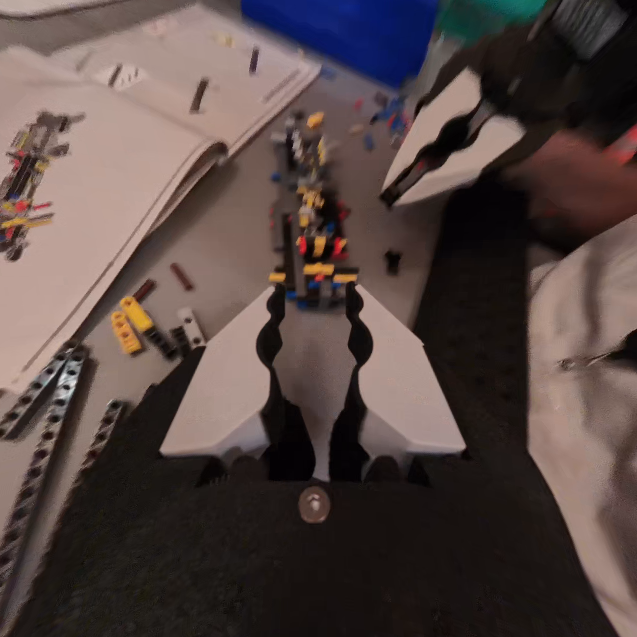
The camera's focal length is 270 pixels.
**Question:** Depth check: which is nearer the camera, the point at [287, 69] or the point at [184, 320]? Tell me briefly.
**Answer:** Should be the point at [184, 320].

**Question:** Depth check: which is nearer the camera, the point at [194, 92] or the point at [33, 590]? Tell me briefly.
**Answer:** Should be the point at [33, 590].

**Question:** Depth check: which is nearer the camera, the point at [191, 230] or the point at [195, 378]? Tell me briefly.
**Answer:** Should be the point at [195, 378].

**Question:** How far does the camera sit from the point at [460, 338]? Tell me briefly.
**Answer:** Approximately 21.2 cm.

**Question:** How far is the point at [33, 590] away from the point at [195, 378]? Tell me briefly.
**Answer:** Just about 12.9 cm.

